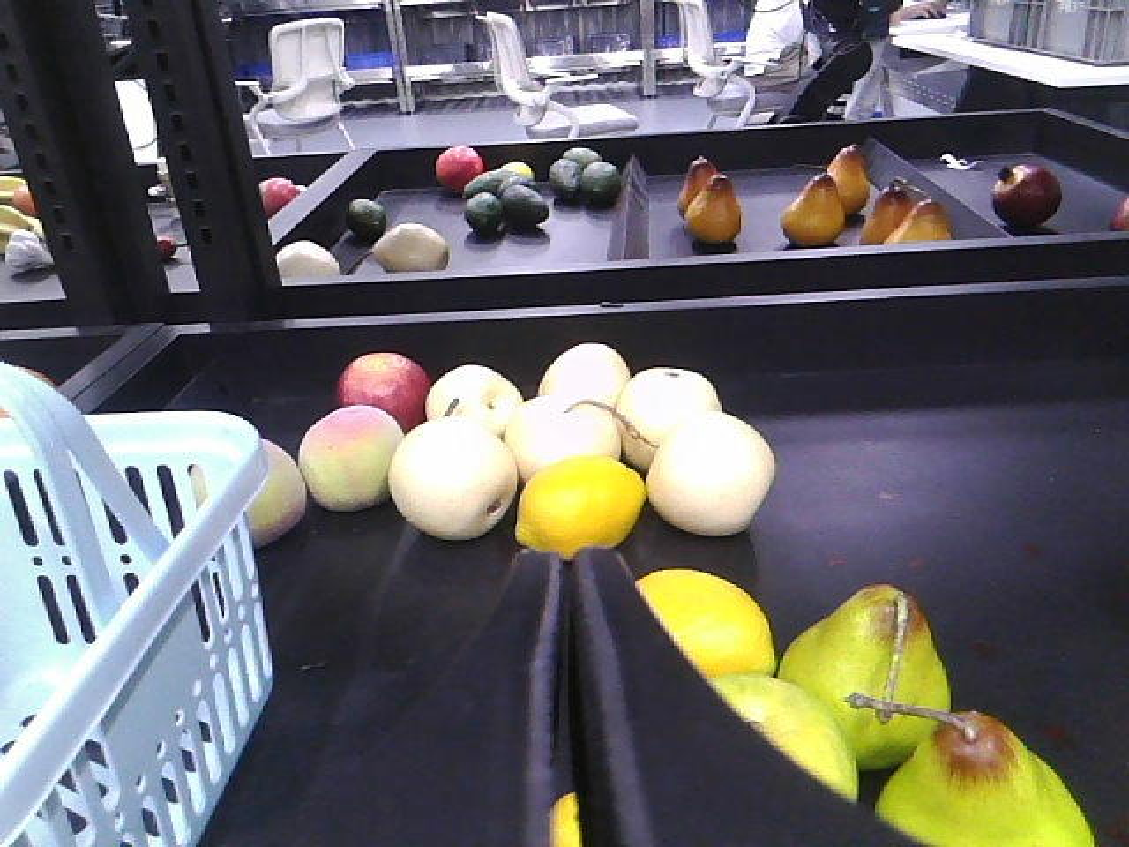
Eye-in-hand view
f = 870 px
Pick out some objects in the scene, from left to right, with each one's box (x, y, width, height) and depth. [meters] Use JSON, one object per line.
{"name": "white plastic basket", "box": [0, 364, 272, 483], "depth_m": 0.307}
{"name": "peach", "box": [298, 406, 106, 106], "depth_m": 0.616}
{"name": "red apple", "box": [337, 351, 95, 81], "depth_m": 0.701}
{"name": "red apple", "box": [436, 145, 49, 49], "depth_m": 1.461}
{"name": "yellow lemon", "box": [515, 455, 131, 104], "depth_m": 0.542}
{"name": "yellow lemon", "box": [637, 568, 139, 110], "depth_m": 0.430}
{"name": "brown pear", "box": [677, 155, 43, 62], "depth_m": 1.188}
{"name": "brown pear", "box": [686, 173, 57, 71], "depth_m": 1.130}
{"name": "pale yellow round fruit", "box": [711, 674, 148, 127], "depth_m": 0.354}
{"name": "green pear", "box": [778, 584, 173, 185], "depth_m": 0.385}
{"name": "brown pear", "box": [781, 171, 64, 76], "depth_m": 1.102}
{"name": "brown pear", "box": [827, 145, 43, 70], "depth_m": 1.187}
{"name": "brown pear", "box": [859, 180, 58, 65], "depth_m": 1.005}
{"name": "green pear", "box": [875, 711, 220, 136], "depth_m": 0.314}
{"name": "brown pear", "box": [884, 199, 69, 45], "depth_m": 0.948}
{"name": "red apple", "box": [991, 164, 71, 65], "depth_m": 1.085}

